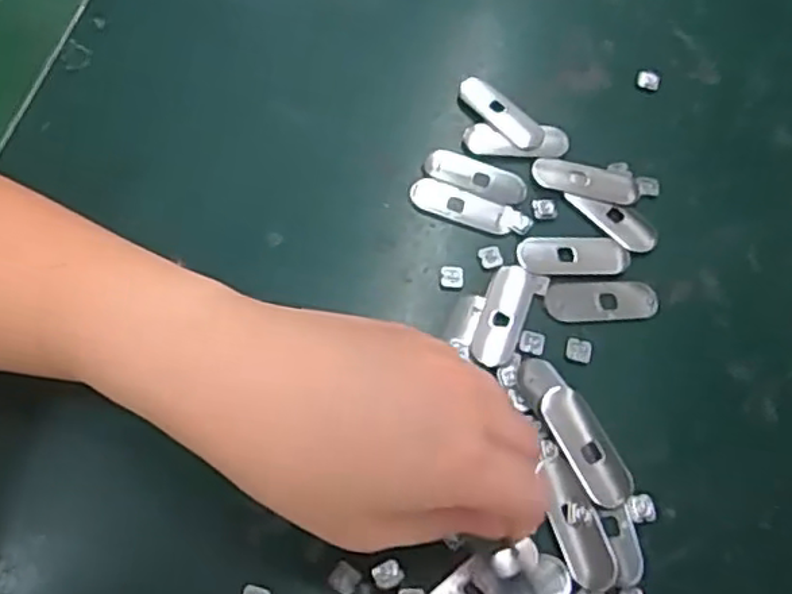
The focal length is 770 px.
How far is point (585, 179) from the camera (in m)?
0.36
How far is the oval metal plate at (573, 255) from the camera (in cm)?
35.2
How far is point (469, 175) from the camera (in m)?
0.37
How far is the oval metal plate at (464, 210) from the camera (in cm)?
36.2
